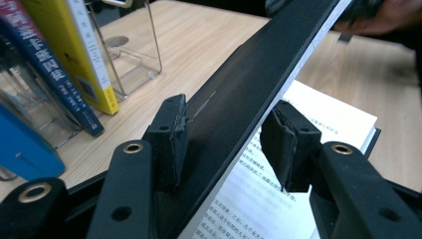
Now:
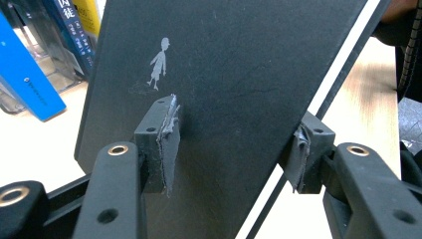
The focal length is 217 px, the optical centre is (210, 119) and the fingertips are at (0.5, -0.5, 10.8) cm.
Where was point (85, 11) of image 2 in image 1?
[76, 60]
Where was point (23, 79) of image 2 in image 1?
[15, 155]
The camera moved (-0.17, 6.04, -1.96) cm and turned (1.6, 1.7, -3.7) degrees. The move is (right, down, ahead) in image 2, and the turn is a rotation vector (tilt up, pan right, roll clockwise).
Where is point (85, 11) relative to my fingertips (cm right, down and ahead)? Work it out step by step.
Same point in image 1: (76, 60)
Lens distortion: small
Corrected for the turn = (76, 60) rotated by (-1.6, -1.7, 3.7) degrees = (72, 57)
Parallax in y = 57 - 11 = 46 px
Pixels from centre = 57 - 119 = -62 px
Depth = (focal length × move down - pixels from centre × move ahead) / parallax = (217 × 6.04 - (-62) × (-1.96)) / 46 = (1310.68 - 121.52) / 46 = 1189.16 / 46 = 25.9 cm
Right of the camera ≈ -15.2 cm
Down from the camera ≈ -13.1 cm
From the fingertips = (right, down, depth) - fingertips = (-15.2, -13.1, 25.9) - (0.5, -0.5, 10.8) = (-15.7, -12.6, 15.1) cm
Would closing now pinch that exact spot? no
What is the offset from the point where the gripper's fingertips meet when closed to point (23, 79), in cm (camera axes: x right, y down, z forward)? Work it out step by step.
Same point in image 1: (15, 155)
Lens distortion: small
Corrected for the turn = (15, 155) rotated by (-1.6, -1.7, 3.7) degrees = (0, 149)
Parallax in y = 149 - 79 = 70 px
Pixels from centre = 149 - 119 = 30 px
Depth = (focal length × move down - pixels from centre × move ahead) / parallax = (217 × 6.04 - 30 × (-1.96)) / 70 = (1310.68 - (-58.8)) / 70 = 1369.48 / 70 = 19.6 cm
Right of the camera ≈ -17.2 cm
Down from the camera ≈ -3.7 cm
From the fingertips = (right, down, depth) - fingertips = (-17.2, -3.7, 19.6) - (0.5, -0.5, 10.8) = (-17.7, -3.2, 8.8) cm
Would closing now pinch that exact spot? no
